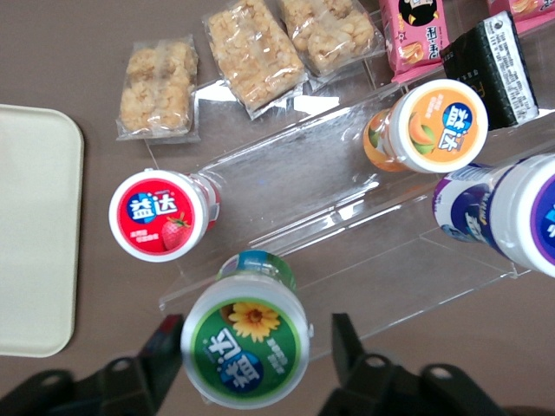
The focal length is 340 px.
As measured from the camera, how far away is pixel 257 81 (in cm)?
31.1

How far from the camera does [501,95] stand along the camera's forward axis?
0.731 feet

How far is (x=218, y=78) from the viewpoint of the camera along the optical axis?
35.2cm

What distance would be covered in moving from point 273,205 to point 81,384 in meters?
0.27

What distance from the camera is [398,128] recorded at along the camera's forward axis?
7.76 inches

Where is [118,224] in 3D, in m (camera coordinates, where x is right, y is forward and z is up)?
(-0.094, 0.193, -0.009)

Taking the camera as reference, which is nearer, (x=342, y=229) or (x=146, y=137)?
(x=342, y=229)

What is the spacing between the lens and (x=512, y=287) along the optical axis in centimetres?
37.9

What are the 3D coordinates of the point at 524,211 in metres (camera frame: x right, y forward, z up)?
(0.101, 0.137, -0.001)

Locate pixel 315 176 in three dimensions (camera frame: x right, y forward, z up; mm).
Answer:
(37, 363, 35)

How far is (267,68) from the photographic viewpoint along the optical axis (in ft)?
1.02

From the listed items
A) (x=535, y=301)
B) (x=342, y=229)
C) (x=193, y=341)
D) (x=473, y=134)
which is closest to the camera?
(x=193, y=341)

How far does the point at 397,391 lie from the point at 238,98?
285mm

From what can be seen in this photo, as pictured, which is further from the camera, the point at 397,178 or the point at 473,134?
the point at 397,178

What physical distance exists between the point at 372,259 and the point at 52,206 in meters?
0.35

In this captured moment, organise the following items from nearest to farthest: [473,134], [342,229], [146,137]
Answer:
[473,134] < [342,229] < [146,137]

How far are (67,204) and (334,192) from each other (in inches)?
11.42

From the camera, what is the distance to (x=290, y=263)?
36.9cm

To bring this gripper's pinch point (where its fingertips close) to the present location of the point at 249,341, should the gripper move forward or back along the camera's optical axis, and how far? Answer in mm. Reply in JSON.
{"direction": "back", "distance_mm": 21}

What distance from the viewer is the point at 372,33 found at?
29.8cm

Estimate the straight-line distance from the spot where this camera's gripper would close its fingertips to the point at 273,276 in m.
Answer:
0.02

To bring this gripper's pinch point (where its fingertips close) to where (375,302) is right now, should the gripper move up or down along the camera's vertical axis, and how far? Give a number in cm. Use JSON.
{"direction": "down", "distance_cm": 5.2}

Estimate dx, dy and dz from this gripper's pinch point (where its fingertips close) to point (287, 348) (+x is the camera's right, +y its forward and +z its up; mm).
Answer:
(12, -20, -4)

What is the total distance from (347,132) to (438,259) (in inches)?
6.61

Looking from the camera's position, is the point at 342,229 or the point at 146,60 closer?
the point at 342,229

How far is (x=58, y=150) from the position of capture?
1.162 ft

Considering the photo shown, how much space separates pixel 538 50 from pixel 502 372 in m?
0.36
